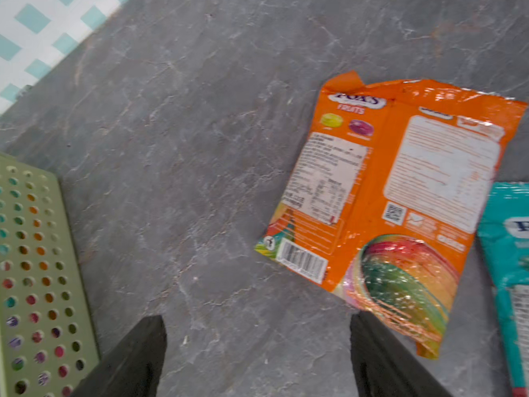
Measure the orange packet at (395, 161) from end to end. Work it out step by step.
Physical size ≈ 16.0 cm
Opposite edges: (346, 300), (425, 80)
Size in the image = √((425 − 346)² + (300 − 80)²) = 234 px
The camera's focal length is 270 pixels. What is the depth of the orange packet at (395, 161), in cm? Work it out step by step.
Distance = focal length × physical size ÷ size in the image = 270 × 16.0 ÷ 234 = 18.5 cm
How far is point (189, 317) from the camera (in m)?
0.237
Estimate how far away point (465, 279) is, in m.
0.182
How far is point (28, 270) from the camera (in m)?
0.236
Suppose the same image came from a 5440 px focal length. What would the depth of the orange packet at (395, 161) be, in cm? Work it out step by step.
Distance = focal length × physical size ÷ size in the image = 5440 × 16.0 ÷ 234 = 372.0 cm
